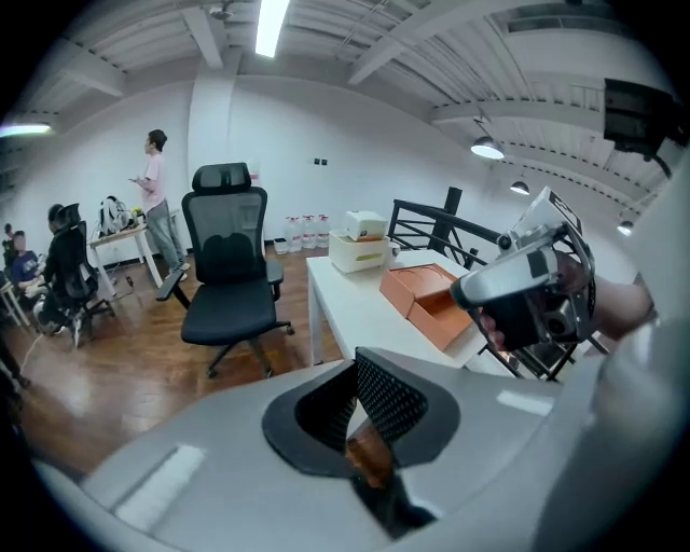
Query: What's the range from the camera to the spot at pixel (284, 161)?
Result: approximately 2067 millimetres
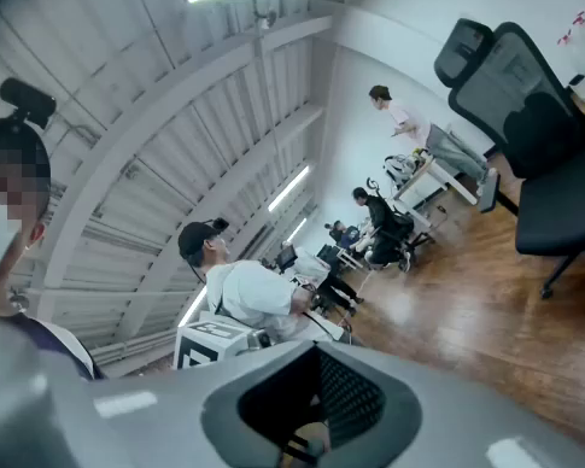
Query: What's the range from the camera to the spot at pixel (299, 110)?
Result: approximately 3000 millimetres
